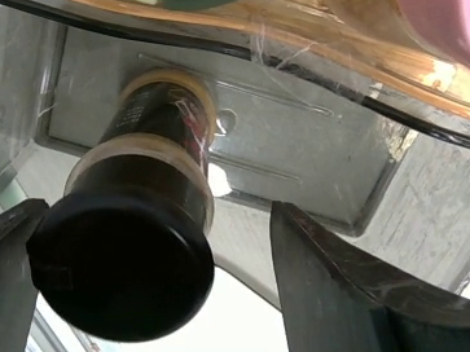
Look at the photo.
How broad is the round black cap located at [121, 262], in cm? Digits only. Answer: 4.0
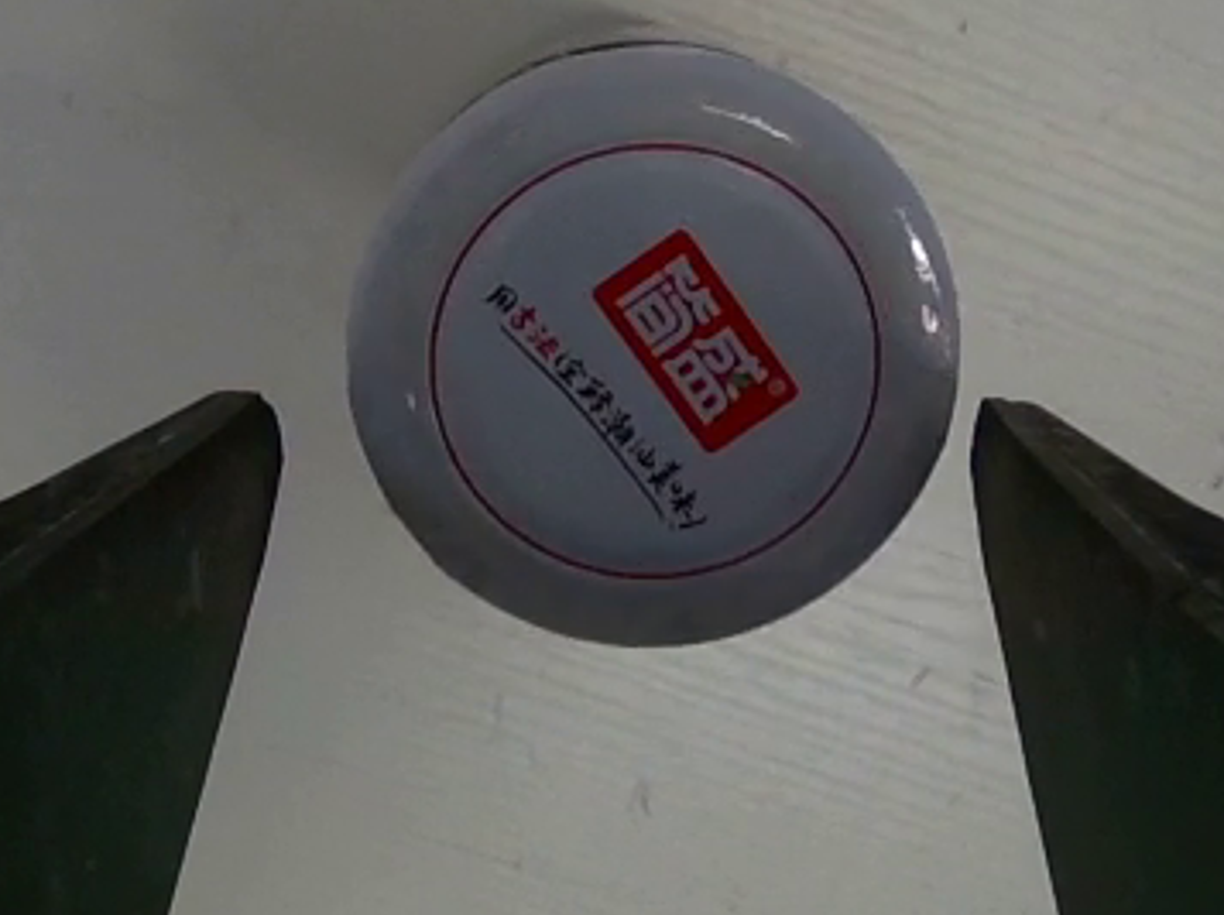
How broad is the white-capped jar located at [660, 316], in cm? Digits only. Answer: 6.1
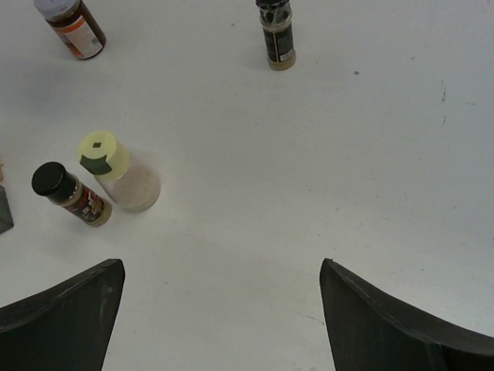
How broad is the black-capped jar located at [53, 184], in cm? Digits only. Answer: 3.3
